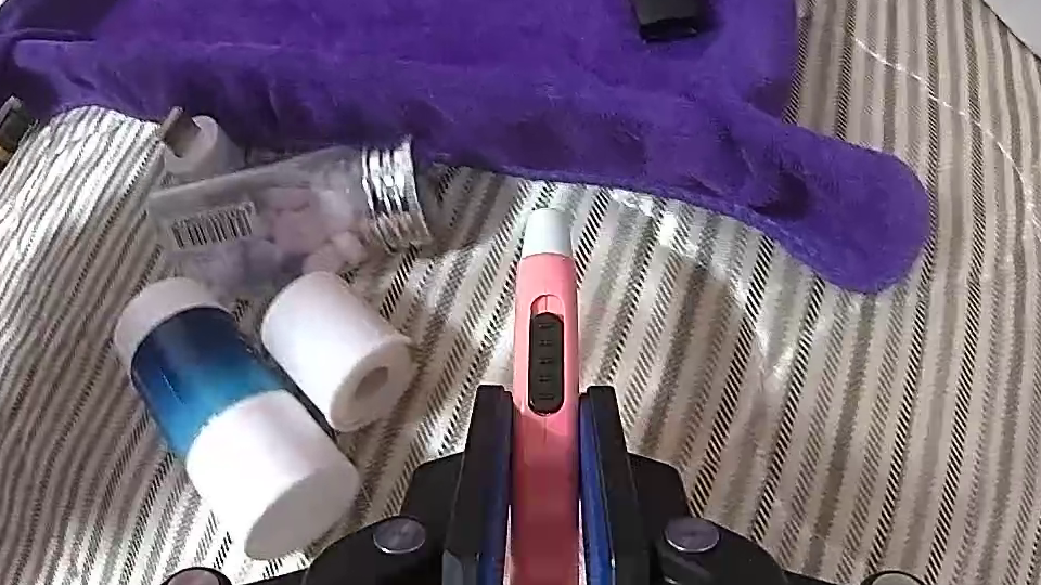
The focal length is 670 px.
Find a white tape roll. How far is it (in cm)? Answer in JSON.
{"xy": [336, 350], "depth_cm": 15.0}
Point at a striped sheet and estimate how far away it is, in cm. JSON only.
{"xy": [1018, 367], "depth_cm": 14.8}
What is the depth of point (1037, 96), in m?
0.187
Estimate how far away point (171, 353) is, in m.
0.149
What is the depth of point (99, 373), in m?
0.187
